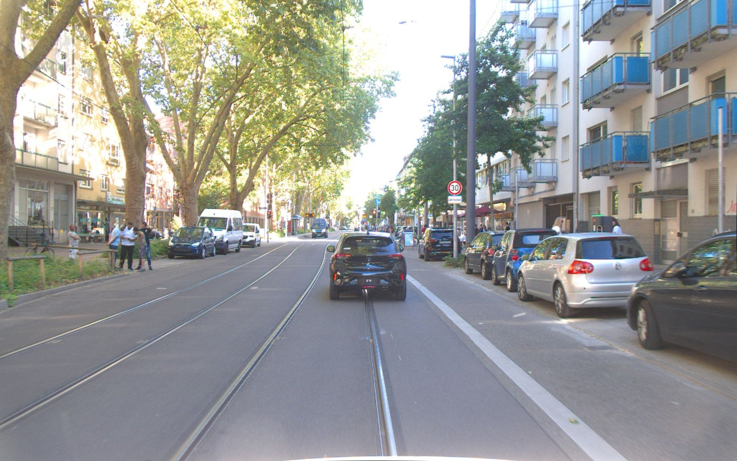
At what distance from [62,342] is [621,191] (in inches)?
889

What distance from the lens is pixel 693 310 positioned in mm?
7408

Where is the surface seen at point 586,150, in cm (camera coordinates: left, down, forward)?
(-886, -302, 2593)

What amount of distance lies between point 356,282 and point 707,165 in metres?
12.9

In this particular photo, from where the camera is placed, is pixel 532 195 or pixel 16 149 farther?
pixel 532 195

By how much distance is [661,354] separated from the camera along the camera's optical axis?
26.4 feet

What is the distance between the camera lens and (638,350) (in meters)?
8.32

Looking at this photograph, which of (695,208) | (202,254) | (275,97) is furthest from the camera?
(275,97)

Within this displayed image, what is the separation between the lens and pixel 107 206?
1996 inches

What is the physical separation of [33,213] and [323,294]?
117ft

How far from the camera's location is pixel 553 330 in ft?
32.4

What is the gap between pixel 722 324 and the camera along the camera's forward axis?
6854 millimetres

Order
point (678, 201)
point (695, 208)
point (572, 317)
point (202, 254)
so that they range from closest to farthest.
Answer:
point (572, 317) < point (695, 208) < point (678, 201) < point (202, 254)

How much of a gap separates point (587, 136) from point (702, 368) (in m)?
23.9

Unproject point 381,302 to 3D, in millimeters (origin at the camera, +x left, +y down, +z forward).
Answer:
(-153, 1520, 13113)

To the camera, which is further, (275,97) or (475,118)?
(275,97)

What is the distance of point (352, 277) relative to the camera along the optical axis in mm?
12792

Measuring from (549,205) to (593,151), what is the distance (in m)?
11.3

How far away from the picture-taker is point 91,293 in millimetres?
15166

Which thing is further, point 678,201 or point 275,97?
point 275,97

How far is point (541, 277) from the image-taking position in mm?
12659

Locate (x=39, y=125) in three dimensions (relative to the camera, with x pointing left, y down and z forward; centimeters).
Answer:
(2236, -645, 4134)

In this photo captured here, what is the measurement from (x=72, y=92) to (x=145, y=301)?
127 feet
